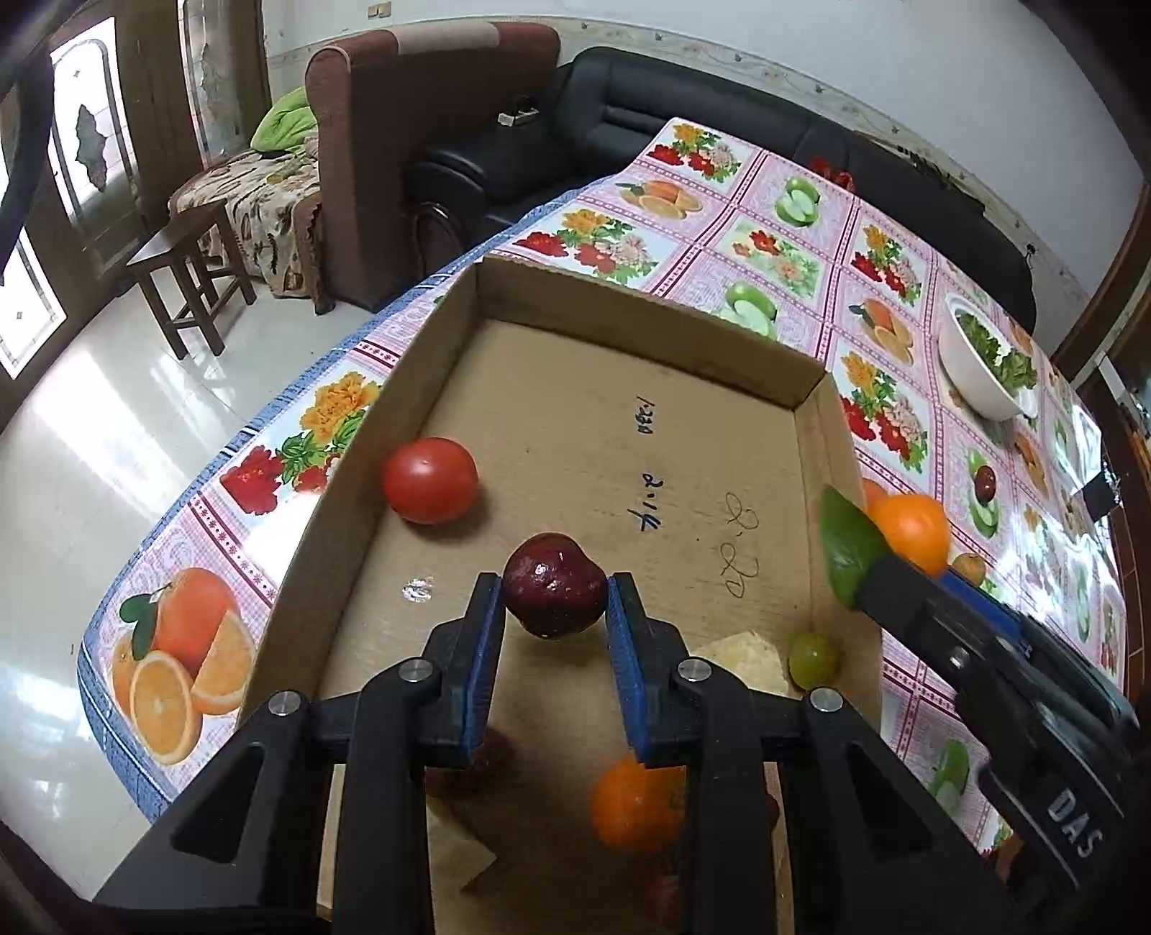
1. If you numbered the green leaf near (853, 544) and the dark fruit near (557, 592) from left to right, which would get number 1: the green leaf near (853, 544) or the dark fruit near (557, 592)?
1: the green leaf 2: the dark fruit
2
2. If you edit the photo so the red tomato near (429, 478) and the green leaf near (853, 544) trade places, would the red tomato near (429, 478) then be on the right or left of the green leaf near (853, 544)?
1: left 2: right
2
